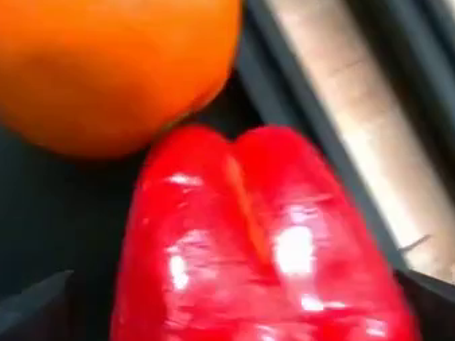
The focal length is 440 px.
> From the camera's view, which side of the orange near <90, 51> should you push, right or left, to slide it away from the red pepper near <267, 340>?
Right
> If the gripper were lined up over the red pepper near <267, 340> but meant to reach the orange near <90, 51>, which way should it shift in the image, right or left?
Left
